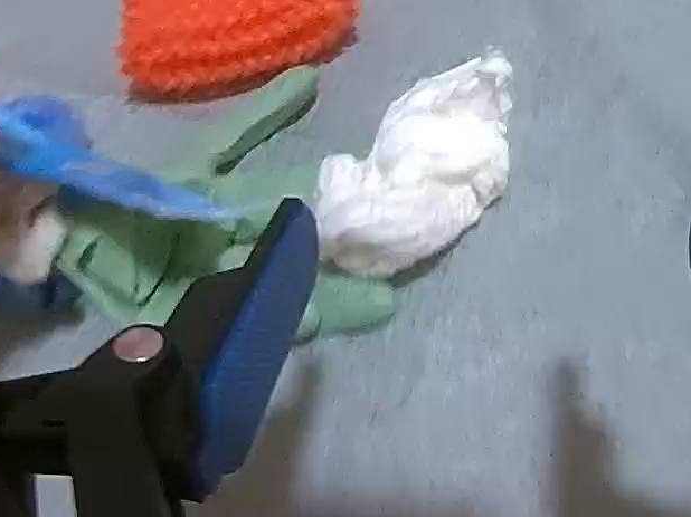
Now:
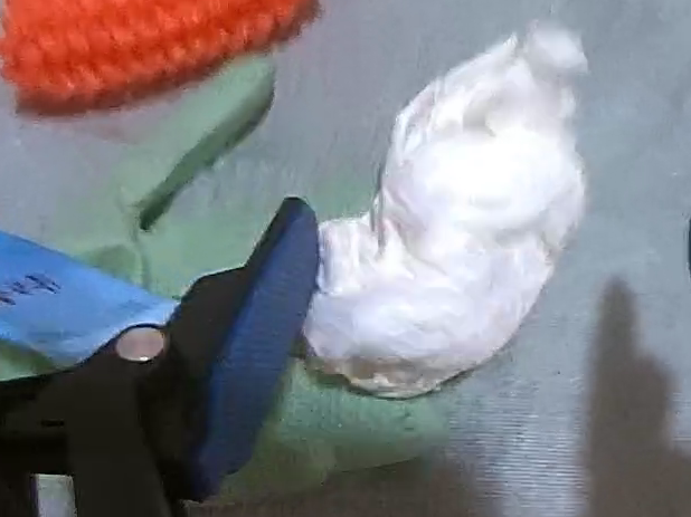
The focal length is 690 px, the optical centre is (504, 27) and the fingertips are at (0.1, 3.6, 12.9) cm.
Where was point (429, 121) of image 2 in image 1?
[408, 104]
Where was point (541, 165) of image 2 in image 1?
[478, 138]
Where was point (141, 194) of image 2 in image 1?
[217, 151]
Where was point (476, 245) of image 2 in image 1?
[424, 180]
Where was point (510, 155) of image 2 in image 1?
[456, 129]
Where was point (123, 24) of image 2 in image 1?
[212, 40]
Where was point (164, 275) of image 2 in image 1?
[227, 202]
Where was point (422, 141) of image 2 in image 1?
[401, 115]
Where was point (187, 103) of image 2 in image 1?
[254, 97]
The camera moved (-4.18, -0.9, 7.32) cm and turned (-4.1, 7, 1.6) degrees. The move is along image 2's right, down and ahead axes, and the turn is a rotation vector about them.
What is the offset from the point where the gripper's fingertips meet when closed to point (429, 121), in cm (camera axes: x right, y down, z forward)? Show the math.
Same point in image 1: (408, 104)
Lens distortion: small
Corrected for the turn = (408, 104) rotated by (4.1, -7, -1.6) degrees = (322, 59)
Shift in x = 322 - 429 = -107 px
Pixels from centre = 322 - 504 = -182 px
Depth = (focal length × move right - pixels from centre × move ahead) / shift = (690 × (-4.18) - (-182) × 7.32) / (-107) = (-2884.2 - (-1332.24)) / (-107) = -1551.96 / (-107) = 14.5 cm
Right of the camera = (x - centre x) × depth / focal length = (429 - 504) × 14.5 / 690 = -1.6 cm
Down from the camera = (y - centre y) × depth / focal length = (121 - 27) × 14.5 / 690 = 2.0 cm
From the fingertips = (right, down, depth) - fingertips = (-1.6, 2.0, 14.5) - (0.1, 3.6, 12.9) = (-1.7, -1.6, 1.6) cm
Between the fingers? no
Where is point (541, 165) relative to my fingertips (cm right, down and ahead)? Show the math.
Same point in image 1: (478, 138)
Lens distortion: small
Corrected for the turn = (478, 138) rotated by (4.1, -7, -1.6) degrees = (396, 91)
Shift in x = 396 - 541 = -145 px
Pixels from centre = 396 - 504 = -108 px
Depth = (focal length × move right - pixels from centre × move ahead) / shift = (690 × (-4.18) - (-108) × 7.32) / (-145) = (-2884.2 - (-790.56)) / (-145) = -2093.64 / (-145) = 14.4 cm
Right of the camera = (x - centre x) × depth / focal length = (541 - 504) × 14.4 / 690 = 0.8 cm
Down from the camera = (y - centre y) × depth / focal length = (165 - 27) × 14.4 / 690 = 2.9 cm
From the fingertips = (right, down, depth) - fingertips = (0.8, 2.9, 14.4) - (0.1, 3.6, 12.9) = (0.7, -0.7, 1.5) cm
Between the fingers? no
